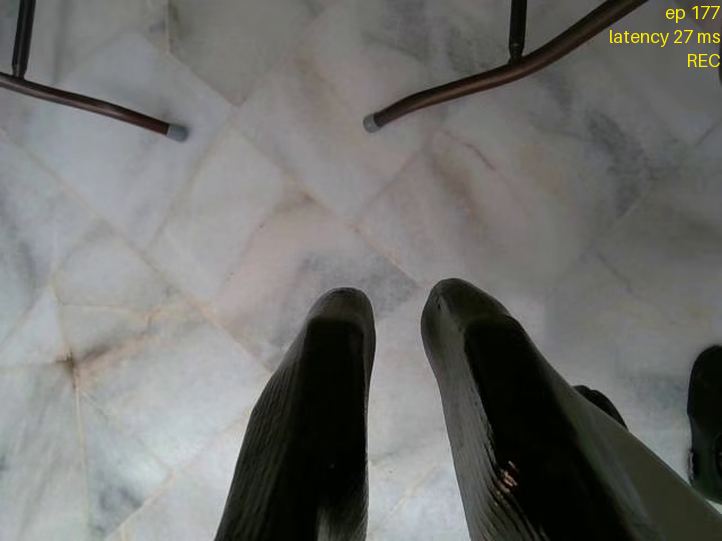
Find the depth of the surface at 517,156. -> The camera is 25.6 inches from the surface at 517,156.
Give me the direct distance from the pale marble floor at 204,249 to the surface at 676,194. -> About 27.0 inches, straight-line.
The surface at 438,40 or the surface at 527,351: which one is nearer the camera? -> The surface at 527,351 is closer to the camera.
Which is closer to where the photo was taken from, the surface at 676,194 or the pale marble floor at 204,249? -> The surface at 676,194 is nearer the lens.
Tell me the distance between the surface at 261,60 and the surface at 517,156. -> Best guess: 16.9 inches.
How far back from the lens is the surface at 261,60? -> The depth is 28.7 inches.
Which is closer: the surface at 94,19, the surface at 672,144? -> The surface at 672,144 is the nearer one.
